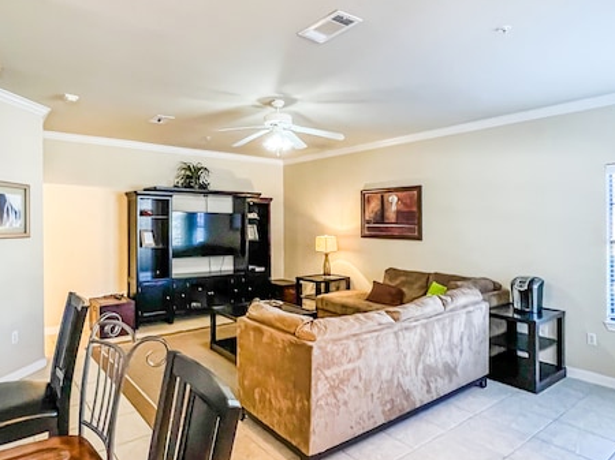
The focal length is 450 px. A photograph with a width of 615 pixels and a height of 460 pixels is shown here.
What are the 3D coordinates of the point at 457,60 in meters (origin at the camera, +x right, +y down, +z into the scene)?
(1.07, -1.20, 3.13)

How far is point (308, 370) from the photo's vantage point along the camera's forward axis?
2.65 metres

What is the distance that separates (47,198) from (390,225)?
433 centimetres

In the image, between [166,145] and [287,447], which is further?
[166,145]

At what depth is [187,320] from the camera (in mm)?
6702

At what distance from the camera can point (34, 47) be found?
3.13 metres

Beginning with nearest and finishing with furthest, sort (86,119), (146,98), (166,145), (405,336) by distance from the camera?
(405,336) → (146,98) → (86,119) → (166,145)

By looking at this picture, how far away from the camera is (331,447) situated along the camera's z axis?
272cm

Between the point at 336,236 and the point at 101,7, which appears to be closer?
the point at 101,7

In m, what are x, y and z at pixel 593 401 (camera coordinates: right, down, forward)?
(2.40, 1.45, 3.50)

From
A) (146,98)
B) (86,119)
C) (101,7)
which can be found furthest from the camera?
(86,119)

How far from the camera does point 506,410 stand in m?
3.40

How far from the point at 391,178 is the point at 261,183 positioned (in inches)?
103

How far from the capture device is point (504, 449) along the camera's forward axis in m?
2.81

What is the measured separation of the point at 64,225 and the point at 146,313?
150 centimetres

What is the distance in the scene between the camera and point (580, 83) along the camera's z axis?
11.6ft

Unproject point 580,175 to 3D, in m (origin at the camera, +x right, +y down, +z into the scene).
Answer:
(2.57, -0.51, 4.00)

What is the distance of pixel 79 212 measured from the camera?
241 inches

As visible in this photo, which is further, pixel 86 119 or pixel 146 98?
pixel 86 119

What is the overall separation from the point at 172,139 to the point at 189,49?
10.8ft

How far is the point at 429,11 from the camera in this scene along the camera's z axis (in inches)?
96.1

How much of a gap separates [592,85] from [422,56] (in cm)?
164

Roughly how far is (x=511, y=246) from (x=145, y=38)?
3.79 meters
